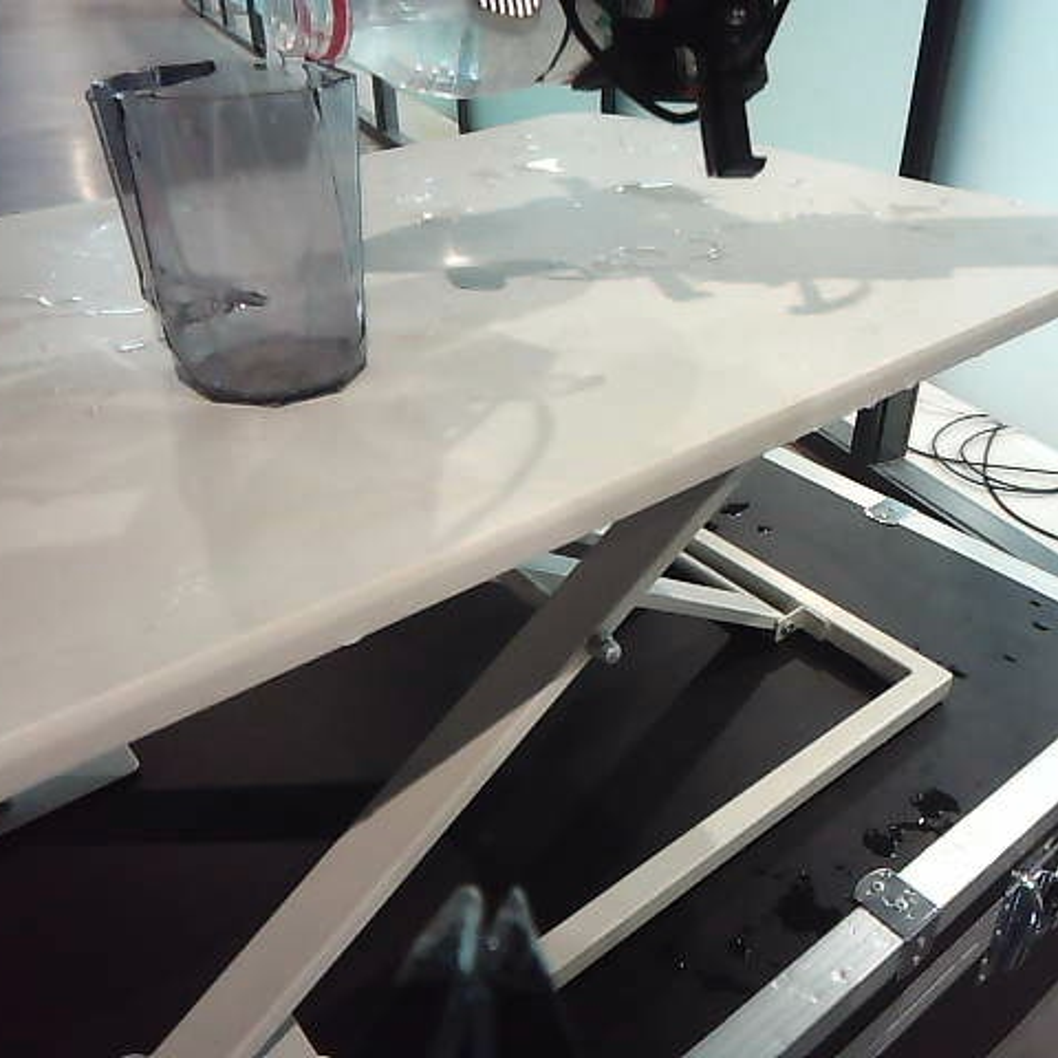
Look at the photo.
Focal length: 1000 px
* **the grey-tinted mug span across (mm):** 75
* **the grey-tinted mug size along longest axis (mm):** 113
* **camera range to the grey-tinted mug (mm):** 325
